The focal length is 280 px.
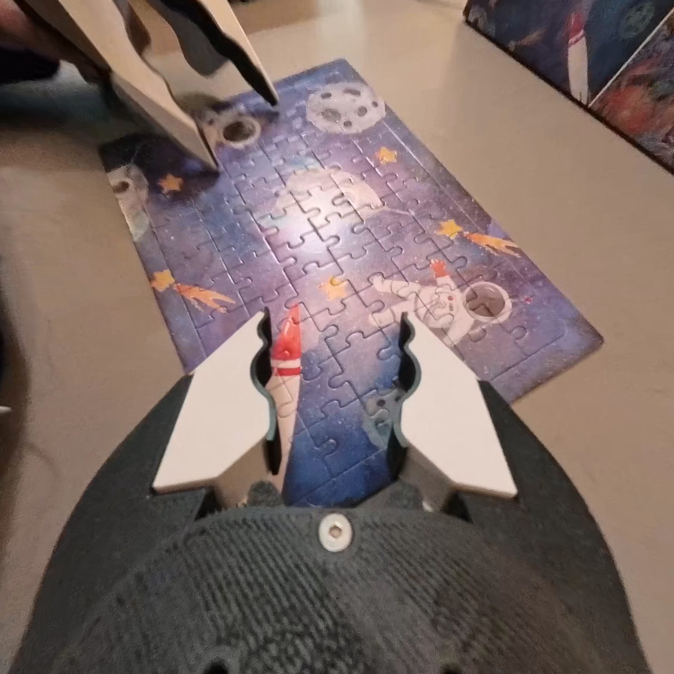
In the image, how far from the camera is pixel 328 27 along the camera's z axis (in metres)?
0.268

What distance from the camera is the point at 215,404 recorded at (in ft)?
0.262

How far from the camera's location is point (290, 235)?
188 mm

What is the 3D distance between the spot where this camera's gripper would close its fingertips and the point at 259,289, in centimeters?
5.4

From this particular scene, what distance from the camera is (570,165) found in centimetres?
20.5

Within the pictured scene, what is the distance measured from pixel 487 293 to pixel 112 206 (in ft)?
0.849

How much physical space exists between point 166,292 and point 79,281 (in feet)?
0.192

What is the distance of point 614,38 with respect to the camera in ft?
0.644

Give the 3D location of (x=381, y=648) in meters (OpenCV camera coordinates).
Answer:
(0.006, 0.042, 0.038)

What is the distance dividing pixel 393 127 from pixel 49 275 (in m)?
0.263

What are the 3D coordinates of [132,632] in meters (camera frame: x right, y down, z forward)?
(-0.029, 0.041, 0.039)

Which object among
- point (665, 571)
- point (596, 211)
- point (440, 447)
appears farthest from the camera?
point (596, 211)

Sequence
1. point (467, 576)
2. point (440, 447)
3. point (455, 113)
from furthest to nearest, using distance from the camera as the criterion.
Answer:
point (455, 113), point (440, 447), point (467, 576)

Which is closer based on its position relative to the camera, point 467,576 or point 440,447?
point 467,576

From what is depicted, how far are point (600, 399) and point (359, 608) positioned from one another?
0.573 feet

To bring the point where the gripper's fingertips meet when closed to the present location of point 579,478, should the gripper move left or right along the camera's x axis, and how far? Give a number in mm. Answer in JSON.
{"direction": "right", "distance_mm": 118}

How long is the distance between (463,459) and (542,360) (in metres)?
0.126

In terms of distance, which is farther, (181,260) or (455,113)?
(455,113)

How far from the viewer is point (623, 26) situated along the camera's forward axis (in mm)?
191

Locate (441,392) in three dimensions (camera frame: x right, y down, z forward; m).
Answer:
(0.031, 0.017, 0.084)

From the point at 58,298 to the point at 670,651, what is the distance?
0.351 meters

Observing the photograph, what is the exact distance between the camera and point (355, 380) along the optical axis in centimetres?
15.5

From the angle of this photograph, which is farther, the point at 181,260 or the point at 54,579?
the point at 181,260

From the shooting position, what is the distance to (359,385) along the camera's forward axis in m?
0.154

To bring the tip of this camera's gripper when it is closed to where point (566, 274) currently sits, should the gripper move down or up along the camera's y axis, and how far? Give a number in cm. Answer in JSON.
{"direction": "up", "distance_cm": 2.4}

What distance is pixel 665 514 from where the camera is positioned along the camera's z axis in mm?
132

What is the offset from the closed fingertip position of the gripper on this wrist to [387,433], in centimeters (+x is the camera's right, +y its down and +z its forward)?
(2.6, 6.4, -0.7)
